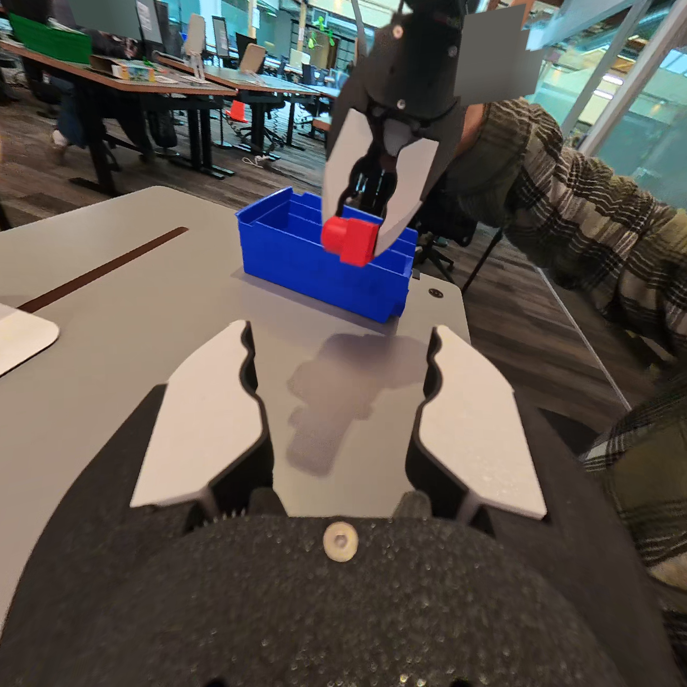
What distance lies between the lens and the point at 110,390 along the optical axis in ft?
0.974

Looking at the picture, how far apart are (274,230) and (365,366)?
24.4 centimetres

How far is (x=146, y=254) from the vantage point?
0.478 metres

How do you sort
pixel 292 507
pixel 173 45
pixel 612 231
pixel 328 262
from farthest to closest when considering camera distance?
pixel 173 45
pixel 328 262
pixel 612 231
pixel 292 507

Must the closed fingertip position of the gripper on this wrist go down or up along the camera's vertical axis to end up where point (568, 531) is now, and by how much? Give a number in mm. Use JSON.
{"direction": "down", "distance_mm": 46}

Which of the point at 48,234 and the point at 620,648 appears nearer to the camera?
the point at 620,648

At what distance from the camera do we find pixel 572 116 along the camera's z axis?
364.4 centimetres

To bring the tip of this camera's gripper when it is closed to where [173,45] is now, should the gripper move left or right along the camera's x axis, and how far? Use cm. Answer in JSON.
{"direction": "left", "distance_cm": 167.2}

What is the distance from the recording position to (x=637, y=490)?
9.94 inches

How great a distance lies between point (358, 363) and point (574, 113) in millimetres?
5206

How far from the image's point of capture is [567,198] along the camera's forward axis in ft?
1.009

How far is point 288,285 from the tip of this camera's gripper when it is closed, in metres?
0.378

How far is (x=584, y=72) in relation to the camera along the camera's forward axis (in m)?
3.793

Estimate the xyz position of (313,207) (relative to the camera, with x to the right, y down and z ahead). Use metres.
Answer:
(-0.063, -0.283, 0.601)

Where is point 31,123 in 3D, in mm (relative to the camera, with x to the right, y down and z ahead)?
(-2894, -2035, 2672)

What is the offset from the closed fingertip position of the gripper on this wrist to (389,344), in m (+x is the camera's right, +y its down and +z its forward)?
(0.074, 0.011, 0.319)

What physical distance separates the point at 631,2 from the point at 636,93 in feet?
4.813

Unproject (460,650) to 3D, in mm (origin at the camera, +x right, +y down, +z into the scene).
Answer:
(16, 41, 39)

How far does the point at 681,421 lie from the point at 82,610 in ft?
1.303

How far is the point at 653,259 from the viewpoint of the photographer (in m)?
0.301

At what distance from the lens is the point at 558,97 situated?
420.3 cm

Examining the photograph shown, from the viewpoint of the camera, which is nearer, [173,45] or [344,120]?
[344,120]

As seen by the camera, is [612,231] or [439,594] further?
[612,231]

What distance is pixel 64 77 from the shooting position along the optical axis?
5.426ft

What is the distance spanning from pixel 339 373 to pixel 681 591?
33.9cm

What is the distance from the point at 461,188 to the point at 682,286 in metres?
0.242

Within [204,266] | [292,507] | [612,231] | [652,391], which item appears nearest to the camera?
[292,507]
